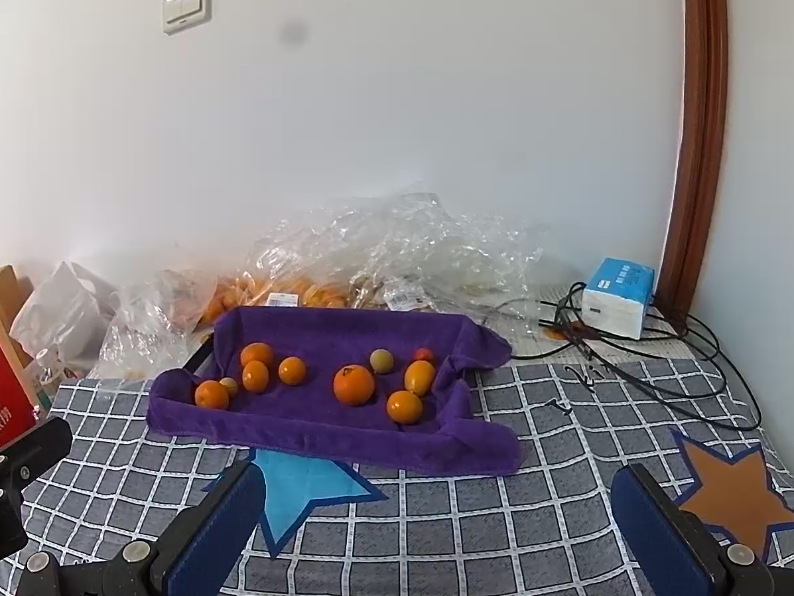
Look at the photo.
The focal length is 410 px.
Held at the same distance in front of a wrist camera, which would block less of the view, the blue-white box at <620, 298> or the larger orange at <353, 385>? the larger orange
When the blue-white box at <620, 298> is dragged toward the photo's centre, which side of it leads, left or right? left
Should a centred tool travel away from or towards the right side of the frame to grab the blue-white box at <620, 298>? towards
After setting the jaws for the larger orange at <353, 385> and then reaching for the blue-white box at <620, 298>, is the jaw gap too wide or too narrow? too narrow
